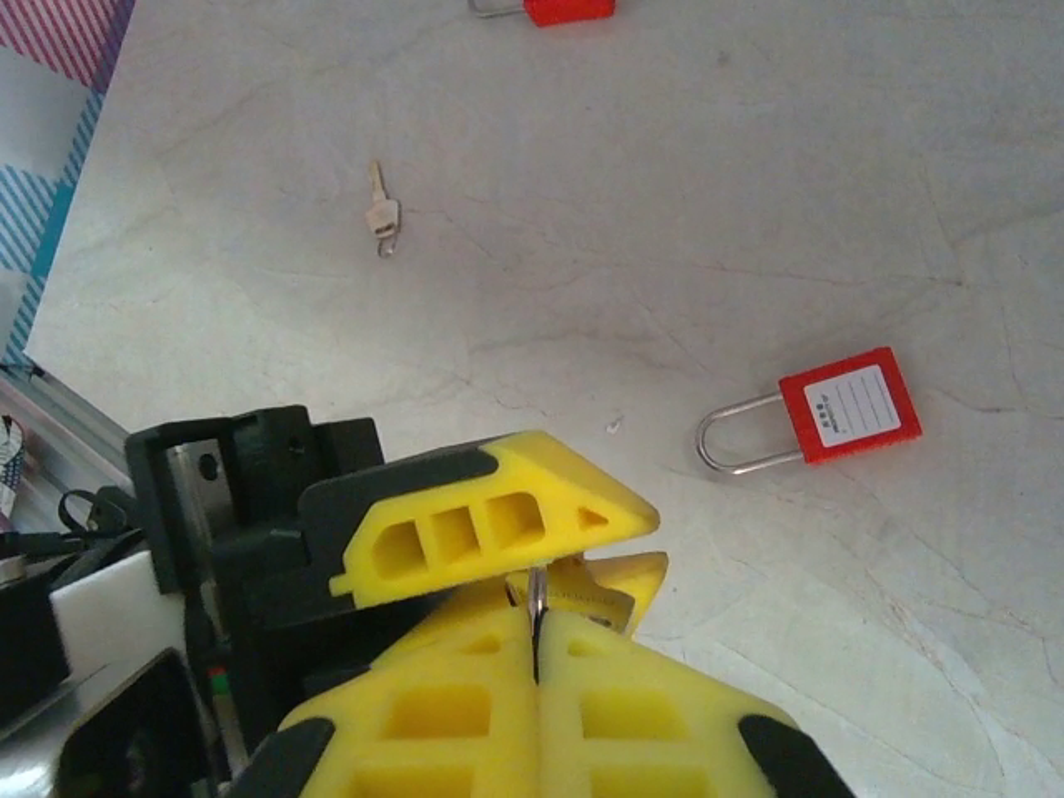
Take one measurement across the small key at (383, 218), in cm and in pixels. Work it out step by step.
Physical span ≈ 4.8 cm
Edge pixels: (383, 180), (383, 256)
Span in the image = 256 − 180 = 76 px
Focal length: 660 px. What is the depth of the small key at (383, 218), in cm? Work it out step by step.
Distance from the camera = focal length × physical span / span in the image = 660 × 4.8 / 76 = 41.7 cm
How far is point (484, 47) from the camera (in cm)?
37.7
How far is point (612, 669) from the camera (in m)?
0.07
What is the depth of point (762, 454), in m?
0.30
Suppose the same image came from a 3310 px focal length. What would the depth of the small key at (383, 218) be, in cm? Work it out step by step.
Distance from the camera = focal length × physical span / span in the image = 3310 × 4.8 / 76 = 209.1 cm
